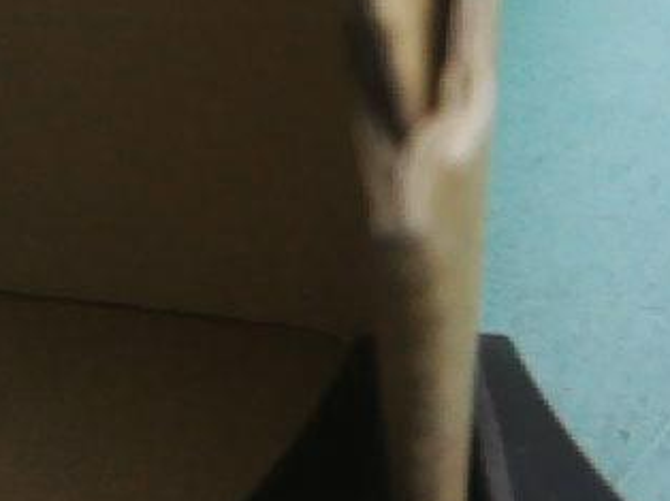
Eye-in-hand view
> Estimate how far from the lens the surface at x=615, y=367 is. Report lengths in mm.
253 mm from the camera.
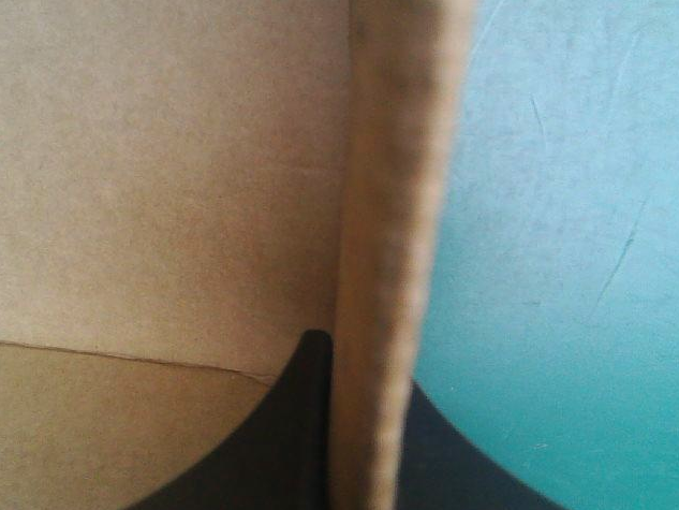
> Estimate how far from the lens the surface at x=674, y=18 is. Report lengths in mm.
164 mm from the camera.
